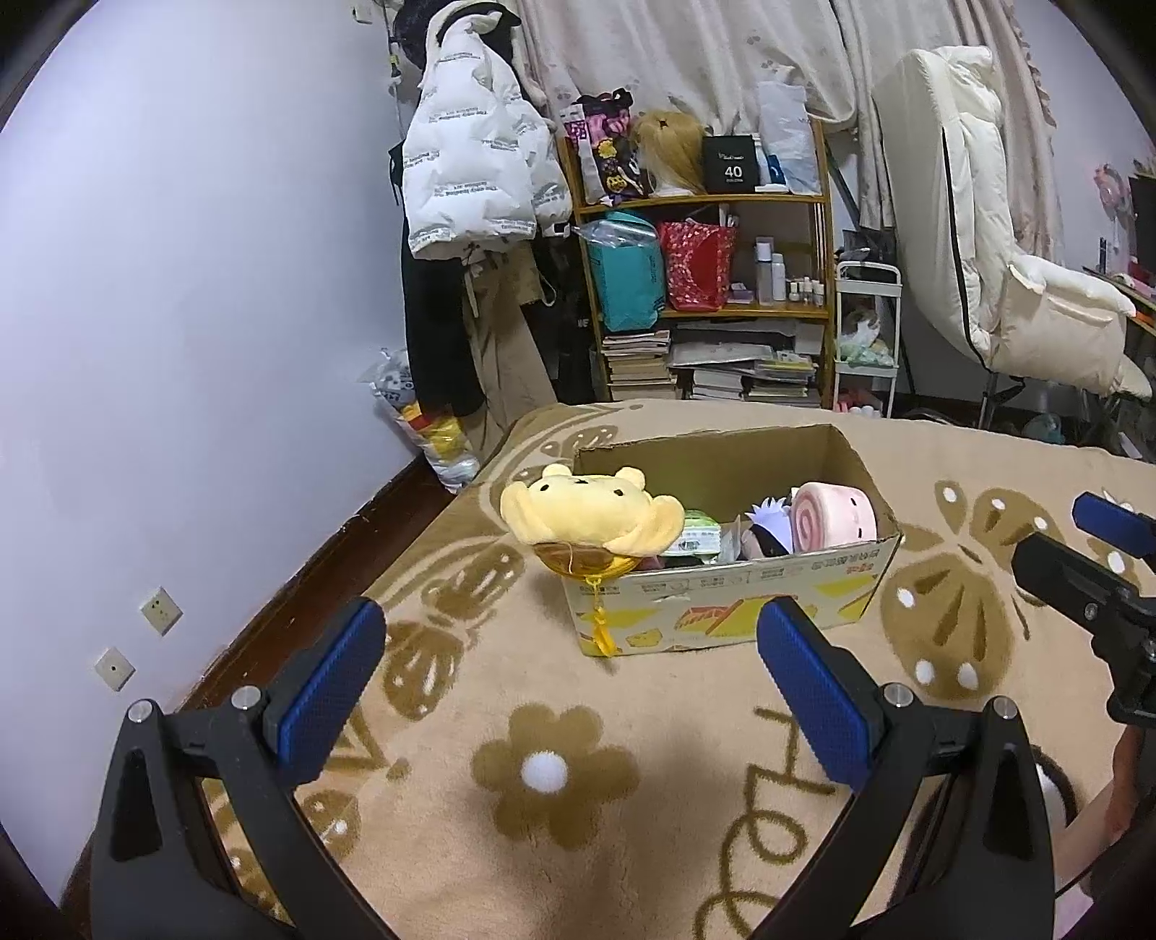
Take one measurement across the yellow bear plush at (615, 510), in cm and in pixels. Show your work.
Real size ≈ 11.7 cm
Edge pixels: (501, 501), (683, 516)
Size in the image = √((683 − 501)² + (516 − 501)²) = 183 px
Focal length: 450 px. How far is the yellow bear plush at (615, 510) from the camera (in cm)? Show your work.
Distance from the camera = focal length × real size ÷ size in the image = 450 × 11.7 ÷ 183 = 28.8 cm
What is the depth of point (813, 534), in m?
0.30
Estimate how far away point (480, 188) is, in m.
0.80
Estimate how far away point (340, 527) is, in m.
1.18
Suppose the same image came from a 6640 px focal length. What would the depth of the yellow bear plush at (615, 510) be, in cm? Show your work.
Distance from the camera = focal length × real size ÷ size in the image = 6640 × 11.7 ÷ 183 = 424.5 cm
